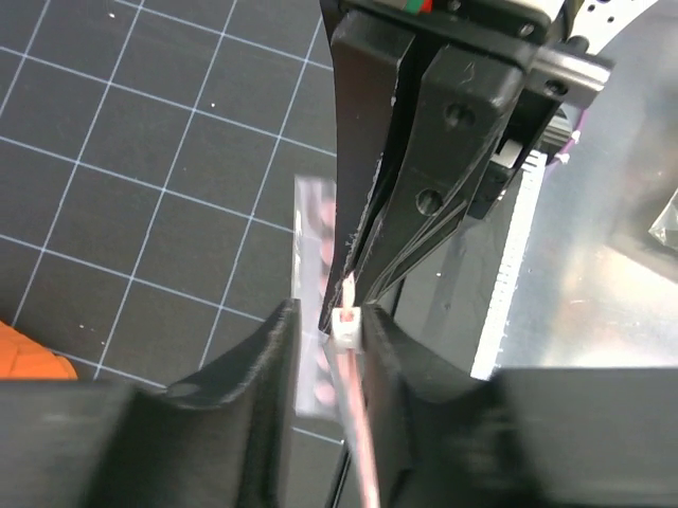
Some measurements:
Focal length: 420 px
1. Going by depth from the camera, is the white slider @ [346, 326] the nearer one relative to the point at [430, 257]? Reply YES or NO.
YES.
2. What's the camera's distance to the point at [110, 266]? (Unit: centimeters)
47.8 cm.
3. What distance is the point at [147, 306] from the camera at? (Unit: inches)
18.7 in.
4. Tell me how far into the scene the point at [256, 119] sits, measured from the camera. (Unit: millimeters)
504 mm.
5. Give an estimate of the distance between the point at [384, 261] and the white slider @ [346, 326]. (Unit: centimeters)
2.9 cm.
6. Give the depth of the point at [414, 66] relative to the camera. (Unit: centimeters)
11.5 cm.
